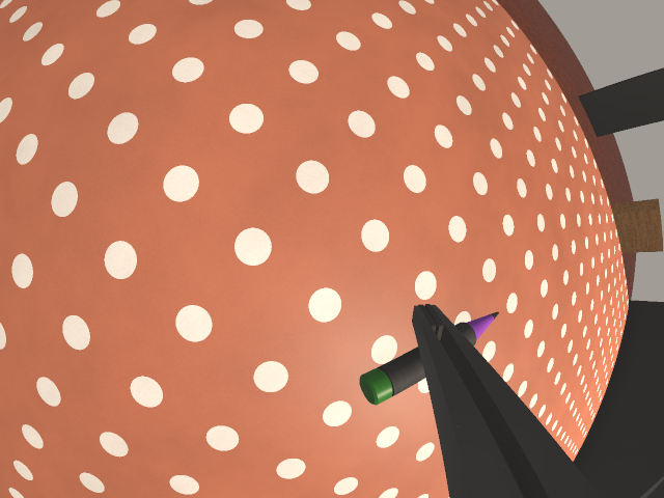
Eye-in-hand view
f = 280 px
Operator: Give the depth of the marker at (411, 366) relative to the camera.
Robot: 10.7 centimeters
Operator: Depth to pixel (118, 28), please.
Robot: 7.4 centimeters
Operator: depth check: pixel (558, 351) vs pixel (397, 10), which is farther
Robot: pixel (558, 351)
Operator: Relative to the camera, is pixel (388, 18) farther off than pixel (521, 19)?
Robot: no
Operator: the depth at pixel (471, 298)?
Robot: 13.8 centimeters
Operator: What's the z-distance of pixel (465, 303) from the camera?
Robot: 13.6 centimeters
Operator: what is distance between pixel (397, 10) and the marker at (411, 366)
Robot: 20.0 centimeters
